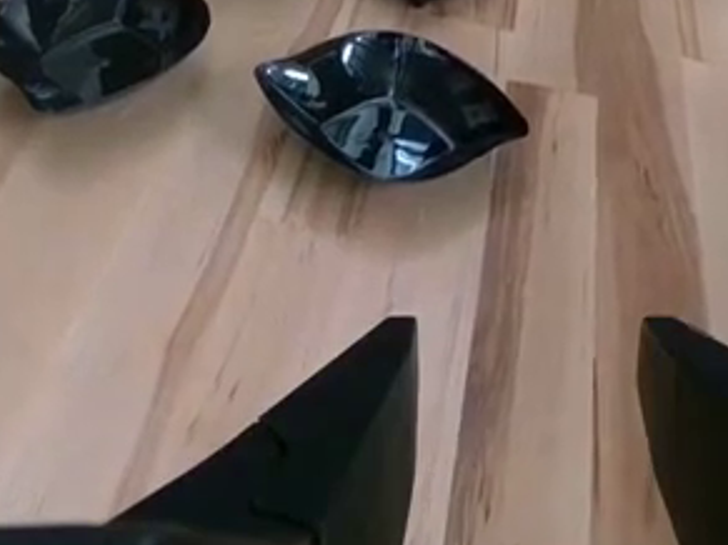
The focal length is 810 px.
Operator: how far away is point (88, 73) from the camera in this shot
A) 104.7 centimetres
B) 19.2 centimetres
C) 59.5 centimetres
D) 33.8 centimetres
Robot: D)
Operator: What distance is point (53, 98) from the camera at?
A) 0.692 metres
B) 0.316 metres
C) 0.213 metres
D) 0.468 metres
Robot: B)
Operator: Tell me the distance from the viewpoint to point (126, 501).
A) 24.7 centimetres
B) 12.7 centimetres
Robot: A)
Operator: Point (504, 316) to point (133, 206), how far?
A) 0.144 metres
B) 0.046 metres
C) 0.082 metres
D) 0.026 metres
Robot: A)
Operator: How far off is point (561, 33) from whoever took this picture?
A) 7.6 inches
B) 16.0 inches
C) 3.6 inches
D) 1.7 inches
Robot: B)
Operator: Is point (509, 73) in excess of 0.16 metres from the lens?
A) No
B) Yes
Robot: B)
